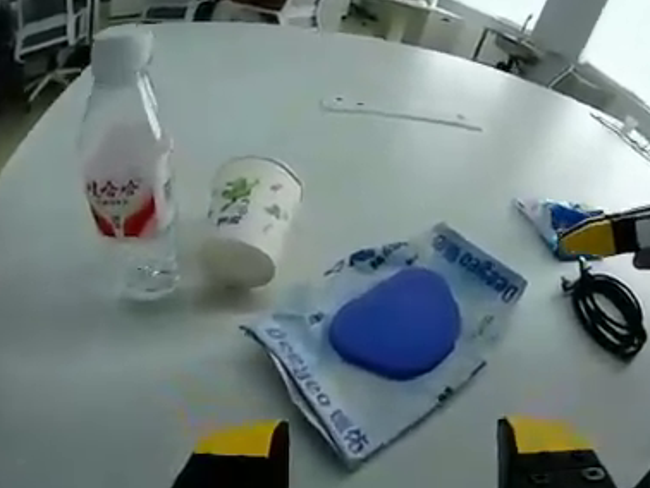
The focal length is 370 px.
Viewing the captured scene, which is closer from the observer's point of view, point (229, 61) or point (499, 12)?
point (229, 61)

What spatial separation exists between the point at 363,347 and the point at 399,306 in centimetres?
4.6

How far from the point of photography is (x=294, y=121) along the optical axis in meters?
0.456

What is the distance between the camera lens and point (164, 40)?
681 millimetres

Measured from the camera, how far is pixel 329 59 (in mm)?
697

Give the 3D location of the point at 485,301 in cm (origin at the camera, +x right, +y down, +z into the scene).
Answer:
(12.9, 4.6, 26.9)

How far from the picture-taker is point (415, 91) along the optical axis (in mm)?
640

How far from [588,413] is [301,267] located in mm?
265

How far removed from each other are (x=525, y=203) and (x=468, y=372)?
0.278 m

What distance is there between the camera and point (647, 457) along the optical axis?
0.175m

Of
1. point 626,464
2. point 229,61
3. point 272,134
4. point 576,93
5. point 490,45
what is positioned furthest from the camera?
point 490,45

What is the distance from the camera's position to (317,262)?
28.6 centimetres

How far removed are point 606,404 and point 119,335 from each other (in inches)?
15.10

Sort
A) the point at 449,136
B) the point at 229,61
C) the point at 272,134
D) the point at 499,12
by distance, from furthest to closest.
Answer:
1. the point at 499,12
2. the point at 229,61
3. the point at 449,136
4. the point at 272,134

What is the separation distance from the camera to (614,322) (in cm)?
27.3

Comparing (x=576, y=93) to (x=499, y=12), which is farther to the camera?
(x=499, y=12)

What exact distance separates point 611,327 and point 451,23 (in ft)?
11.470

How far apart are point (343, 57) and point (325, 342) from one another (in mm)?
689

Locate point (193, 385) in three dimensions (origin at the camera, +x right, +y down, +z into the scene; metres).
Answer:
(-0.083, 0.083, 0.198)

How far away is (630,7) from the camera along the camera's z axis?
1.573 meters

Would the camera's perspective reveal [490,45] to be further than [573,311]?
Yes

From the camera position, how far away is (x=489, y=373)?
0.233 metres

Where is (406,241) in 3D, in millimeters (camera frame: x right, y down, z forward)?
(72, -3, 313)
